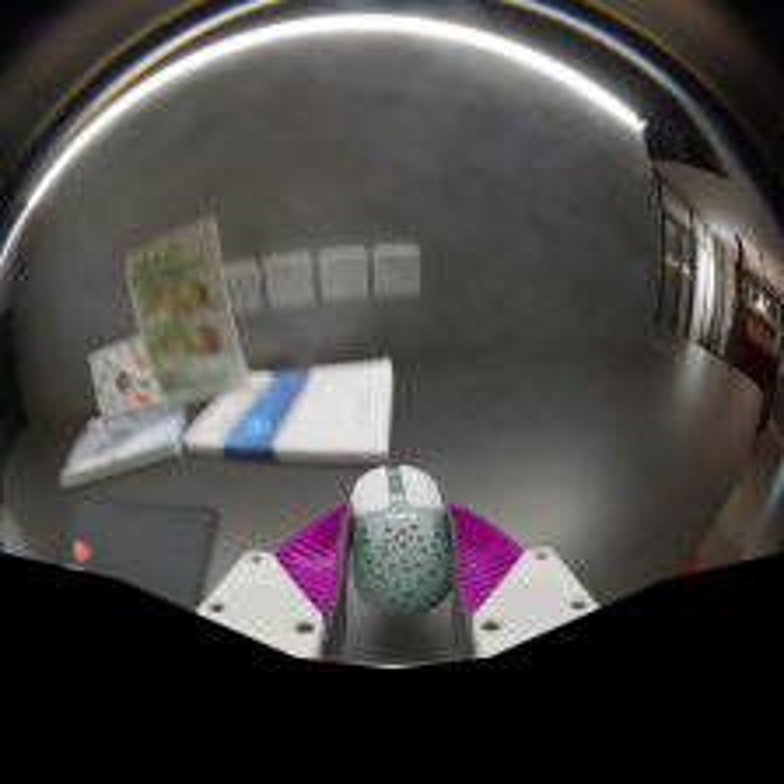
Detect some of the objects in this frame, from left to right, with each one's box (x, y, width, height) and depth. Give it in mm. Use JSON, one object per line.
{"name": "white wall socket", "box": [224, 259, 38, 56], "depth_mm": 484}
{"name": "white wall socket", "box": [262, 252, 53, 56], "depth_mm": 502}
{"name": "white wall socket", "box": [318, 245, 53, 56], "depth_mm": 521}
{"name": "white wall socket", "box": [374, 245, 46, 53], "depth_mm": 537}

